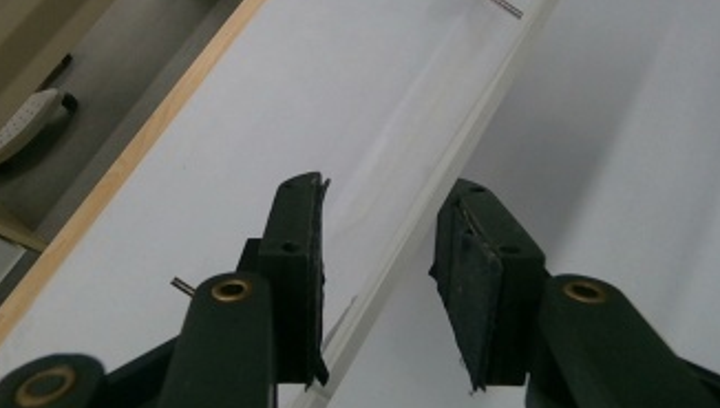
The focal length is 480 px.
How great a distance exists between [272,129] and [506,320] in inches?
13.51

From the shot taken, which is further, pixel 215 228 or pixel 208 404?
pixel 215 228

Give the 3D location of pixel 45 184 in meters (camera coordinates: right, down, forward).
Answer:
(-1.045, -0.066, 1.524)

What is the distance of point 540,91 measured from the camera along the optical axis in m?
0.323

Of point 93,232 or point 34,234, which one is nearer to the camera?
point 93,232

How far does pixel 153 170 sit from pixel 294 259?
394 millimetres

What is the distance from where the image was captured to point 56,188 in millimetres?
1488

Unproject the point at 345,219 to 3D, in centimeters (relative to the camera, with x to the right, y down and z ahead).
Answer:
(-1.0, 1.0, 32.9)

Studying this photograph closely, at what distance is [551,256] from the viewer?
0.271m

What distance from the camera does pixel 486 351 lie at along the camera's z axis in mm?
81

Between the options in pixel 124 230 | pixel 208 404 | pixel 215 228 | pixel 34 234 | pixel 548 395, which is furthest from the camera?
pixel 34 234

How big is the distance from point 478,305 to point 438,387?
0.195 m

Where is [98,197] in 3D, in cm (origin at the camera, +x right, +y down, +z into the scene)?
(-25.8, -0.7, 45.6)

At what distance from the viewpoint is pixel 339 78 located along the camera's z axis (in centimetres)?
39.7

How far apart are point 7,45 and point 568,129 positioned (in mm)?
1346

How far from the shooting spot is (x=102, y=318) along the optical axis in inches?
14.29

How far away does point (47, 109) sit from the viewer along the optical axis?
5.213 feet

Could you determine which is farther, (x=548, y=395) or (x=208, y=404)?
(x=548, y=395)

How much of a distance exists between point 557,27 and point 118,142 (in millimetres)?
1471

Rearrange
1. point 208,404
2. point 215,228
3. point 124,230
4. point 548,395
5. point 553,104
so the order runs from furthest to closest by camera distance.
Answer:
point 124,230 → point 215,228 → point 553,104 → point 548,395 → point 208,404

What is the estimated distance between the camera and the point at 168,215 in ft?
1.282

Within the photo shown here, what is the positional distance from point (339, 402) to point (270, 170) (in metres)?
0.182

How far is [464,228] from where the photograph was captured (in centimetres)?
8.8
